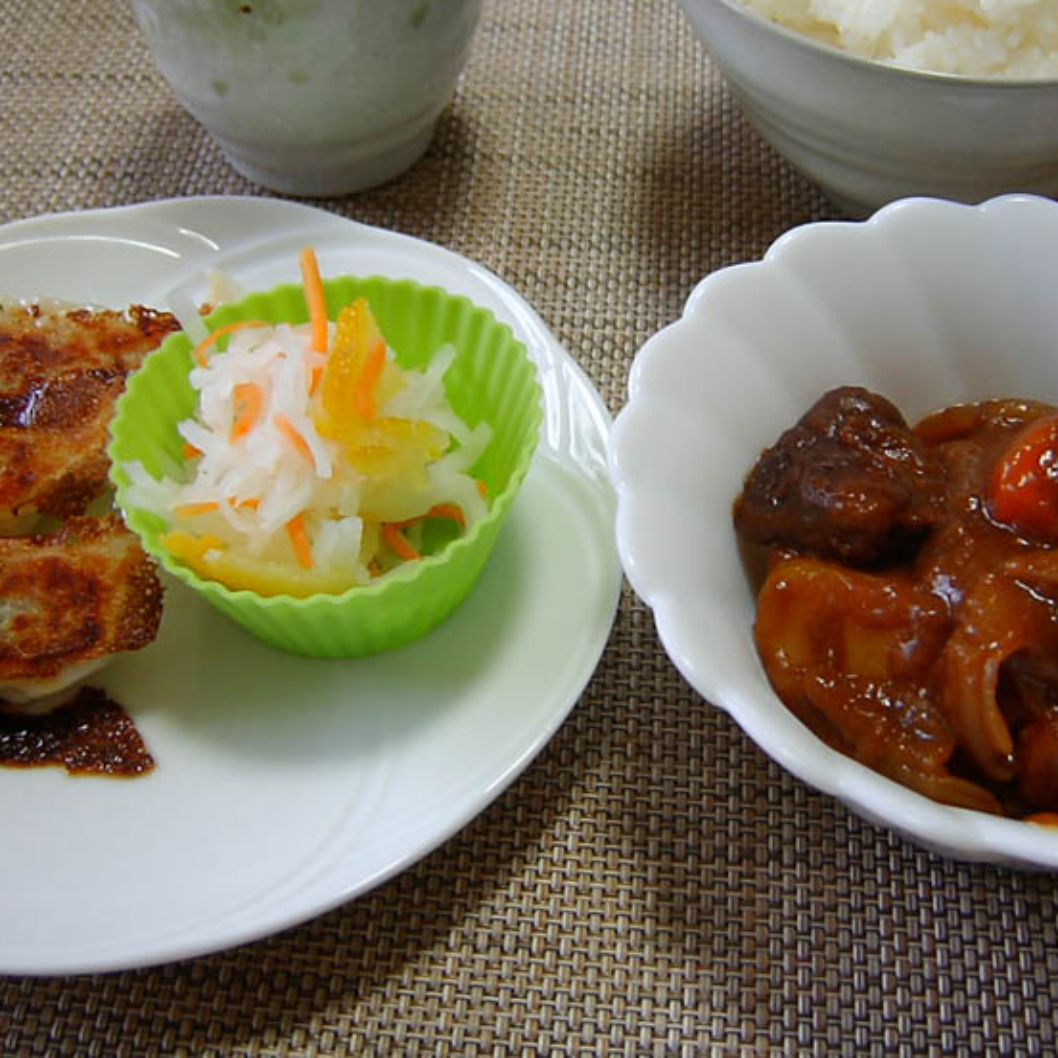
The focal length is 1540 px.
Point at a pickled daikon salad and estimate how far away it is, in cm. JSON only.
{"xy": [315, 453], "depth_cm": 24.6}
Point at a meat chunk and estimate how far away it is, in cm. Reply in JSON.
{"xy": [842, 483], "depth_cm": 23.3}
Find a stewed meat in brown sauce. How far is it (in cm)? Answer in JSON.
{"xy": [1034, 600], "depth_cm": 21.8}
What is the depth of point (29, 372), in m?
0.284
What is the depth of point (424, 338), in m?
0.284
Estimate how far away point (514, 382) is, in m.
0.271
